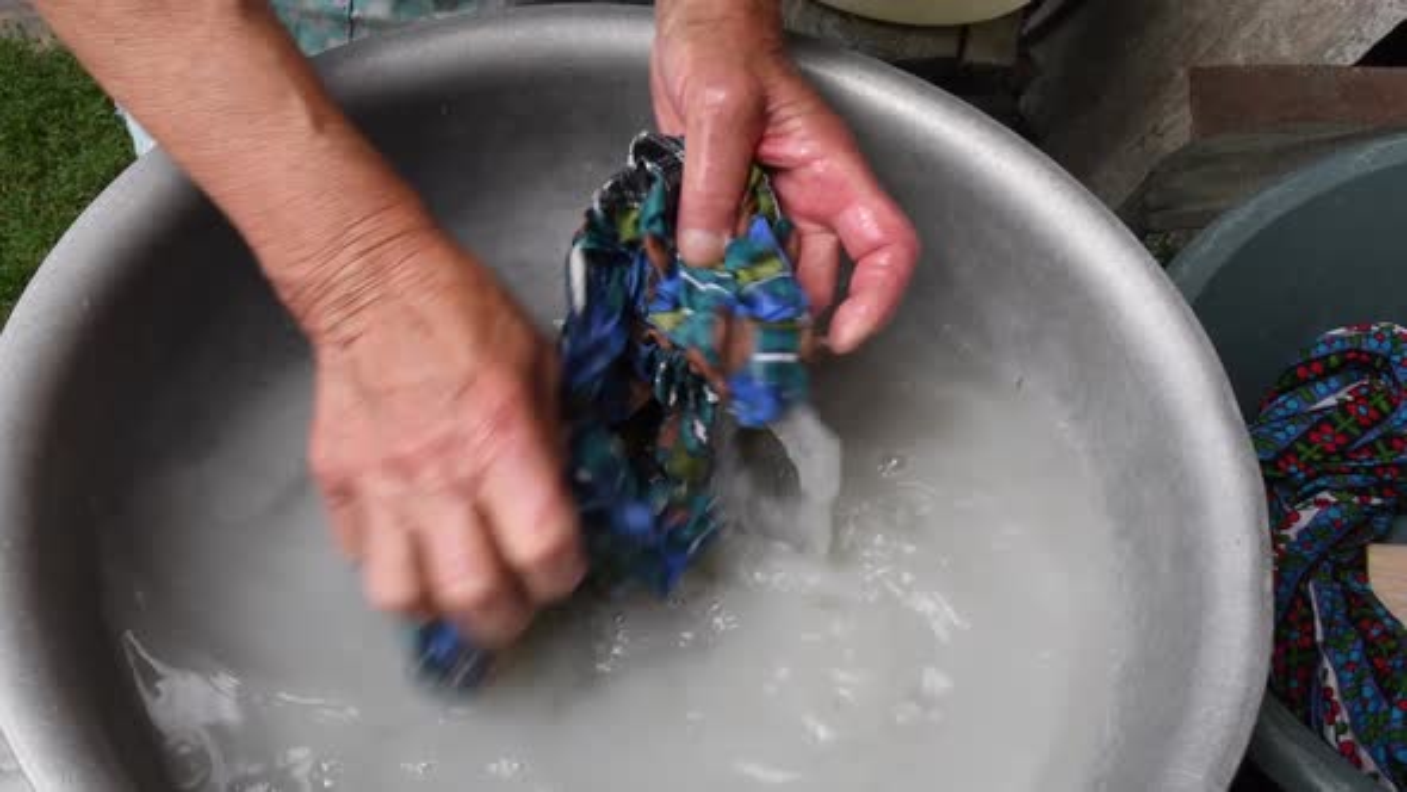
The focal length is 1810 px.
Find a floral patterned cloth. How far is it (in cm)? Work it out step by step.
Pixel: (659, 378)
Edges: (473, 683), (754, 172)
Apparent size = √((754 − 473)² + (683 − 172)²) = 583 px
Actual size ≈ 23.0 cm
Distance = focal length × actual size ÷ apparent size = 1810 × 23.0 ÷ 583 = 71.4 cm
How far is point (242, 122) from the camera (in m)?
0.627
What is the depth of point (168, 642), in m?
0.694
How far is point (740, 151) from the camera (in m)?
0.710
